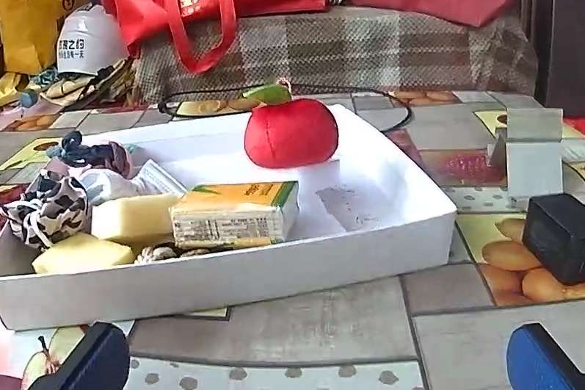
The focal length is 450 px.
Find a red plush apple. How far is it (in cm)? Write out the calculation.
Location: (288, 132)
Edges: (246, 126), (337, 126)
Size in the image = 337 − 246 = 91 px
Real size ≈ 6.3 cm
Distance = focal length × real size ÷ size in the image = 450 × 6.3 ÷ 91 = 31.2 cm
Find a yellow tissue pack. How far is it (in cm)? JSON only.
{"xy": [214, 215], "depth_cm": 26.3}
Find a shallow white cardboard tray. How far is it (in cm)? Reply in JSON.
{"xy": [349, 235], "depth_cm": 25.5}
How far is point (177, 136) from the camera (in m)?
0.447
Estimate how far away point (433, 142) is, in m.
0.497
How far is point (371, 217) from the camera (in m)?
0.348
